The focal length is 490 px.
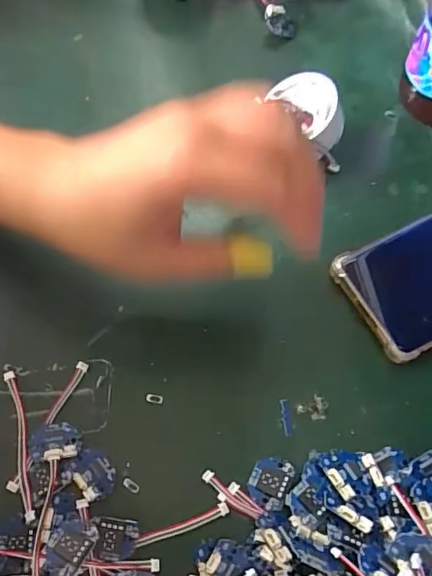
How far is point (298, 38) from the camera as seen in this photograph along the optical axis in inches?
17.50

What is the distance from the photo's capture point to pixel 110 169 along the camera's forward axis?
0.706 feet

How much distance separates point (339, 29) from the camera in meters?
0.45

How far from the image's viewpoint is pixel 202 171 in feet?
0.69

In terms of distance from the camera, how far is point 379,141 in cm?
40.3

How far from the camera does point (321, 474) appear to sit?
0.27m

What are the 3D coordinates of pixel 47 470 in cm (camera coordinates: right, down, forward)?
(-9.8, 10.6, 26.3)

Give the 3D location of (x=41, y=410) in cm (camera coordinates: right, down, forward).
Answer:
(-10.8, 7.7, 28.4)

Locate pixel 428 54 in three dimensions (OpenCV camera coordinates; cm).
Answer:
(13.6, -14.7, 36.3)

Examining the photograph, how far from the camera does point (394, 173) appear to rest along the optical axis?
386mm

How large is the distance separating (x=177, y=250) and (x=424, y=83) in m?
0.25

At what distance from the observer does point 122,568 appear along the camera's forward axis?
0.24 m

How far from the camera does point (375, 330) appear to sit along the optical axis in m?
0.32
